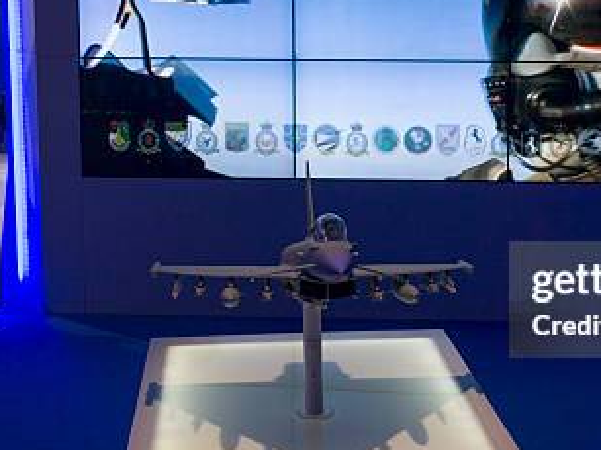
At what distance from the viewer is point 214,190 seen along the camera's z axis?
20.3ft

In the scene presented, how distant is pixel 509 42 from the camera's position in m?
5.89

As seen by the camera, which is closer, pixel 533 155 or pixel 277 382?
pixel 277 382

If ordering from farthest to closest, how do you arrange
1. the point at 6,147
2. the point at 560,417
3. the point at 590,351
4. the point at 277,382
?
the point at 6,147, the point at 590,351, the point at 560,417, the point at 277,382

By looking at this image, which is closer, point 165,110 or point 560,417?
point 560,417

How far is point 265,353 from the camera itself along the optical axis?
3.38 m

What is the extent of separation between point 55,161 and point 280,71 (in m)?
1.42

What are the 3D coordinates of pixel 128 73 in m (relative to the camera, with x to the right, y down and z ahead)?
(-1.00, -0.89, 6.19)

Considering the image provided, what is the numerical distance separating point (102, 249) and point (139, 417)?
3593mm

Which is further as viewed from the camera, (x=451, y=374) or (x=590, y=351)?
(x=590, y=351)

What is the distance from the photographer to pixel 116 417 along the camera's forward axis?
4724 millimetres

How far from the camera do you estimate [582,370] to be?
206 inches

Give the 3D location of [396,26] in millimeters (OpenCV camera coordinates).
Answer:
(554, -1153, 5990)

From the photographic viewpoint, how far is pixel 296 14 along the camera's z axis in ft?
19.7

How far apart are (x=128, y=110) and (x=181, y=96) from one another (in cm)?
32

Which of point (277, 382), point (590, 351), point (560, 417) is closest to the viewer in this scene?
point (277, 382)

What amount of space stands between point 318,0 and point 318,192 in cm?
111

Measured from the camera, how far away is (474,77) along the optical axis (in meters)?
5.95

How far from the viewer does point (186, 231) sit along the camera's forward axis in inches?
246

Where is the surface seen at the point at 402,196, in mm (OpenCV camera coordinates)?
(591, -165, 6046)

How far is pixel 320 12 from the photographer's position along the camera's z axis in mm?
6012

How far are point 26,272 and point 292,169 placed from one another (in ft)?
5.83

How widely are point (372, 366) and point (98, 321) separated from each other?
3348 millimetres
